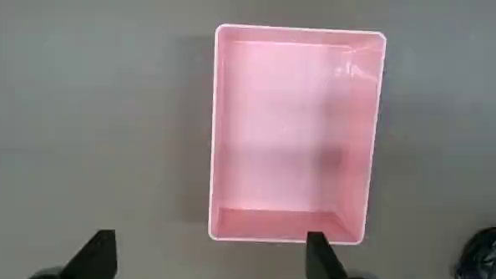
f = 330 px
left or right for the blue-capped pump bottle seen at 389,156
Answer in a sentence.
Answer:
I don't see any blue-capped pump bottle in this image.
Give the pixel coordinates of a pink box.
Answer:
296,132
